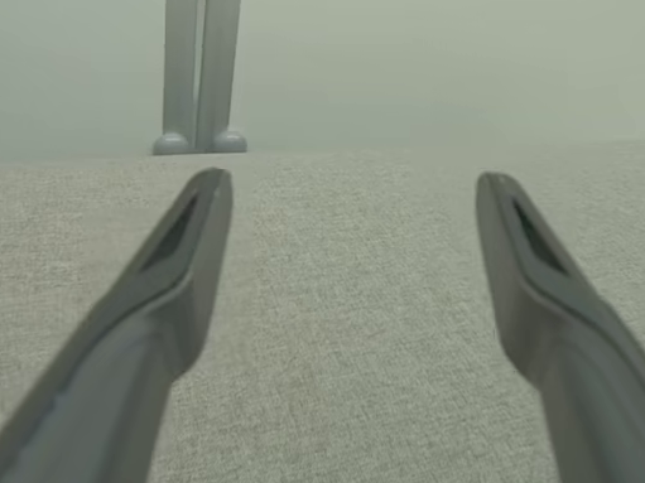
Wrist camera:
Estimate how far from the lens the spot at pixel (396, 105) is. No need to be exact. 79 cm.
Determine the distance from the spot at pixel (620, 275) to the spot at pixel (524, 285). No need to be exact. 30 cm.
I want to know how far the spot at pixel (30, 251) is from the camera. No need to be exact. 30 cm.
